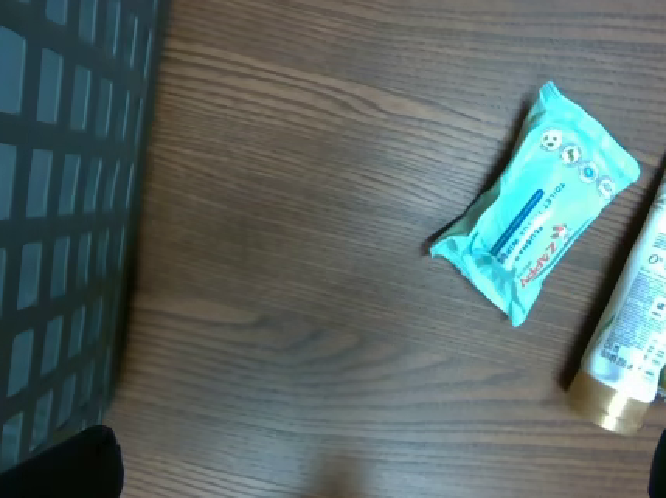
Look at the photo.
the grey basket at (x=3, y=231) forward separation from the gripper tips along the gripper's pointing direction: 10 centimetres
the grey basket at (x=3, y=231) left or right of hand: Left
